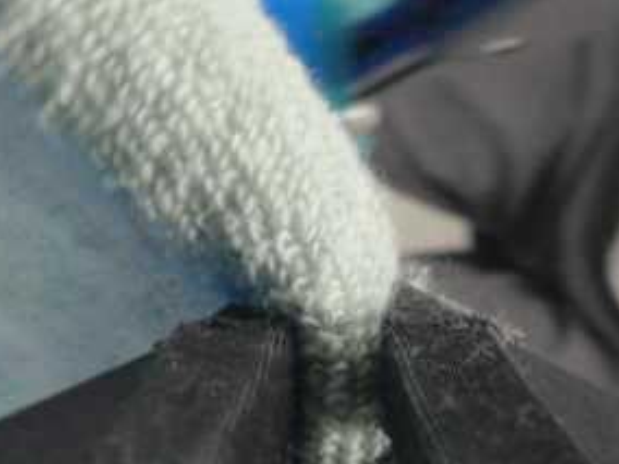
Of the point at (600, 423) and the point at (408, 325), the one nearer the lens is the point at (600, 423).
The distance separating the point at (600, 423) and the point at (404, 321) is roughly 4 cm.
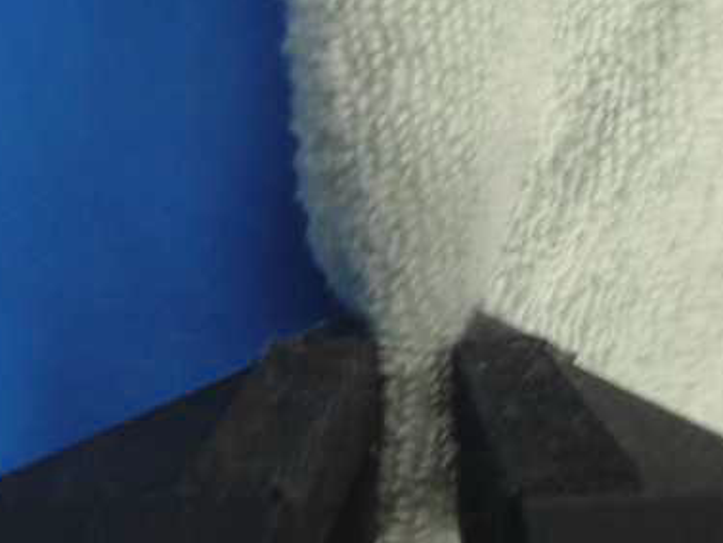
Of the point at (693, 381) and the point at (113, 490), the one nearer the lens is the point at (113, 490).
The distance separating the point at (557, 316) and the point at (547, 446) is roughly 5 cm.
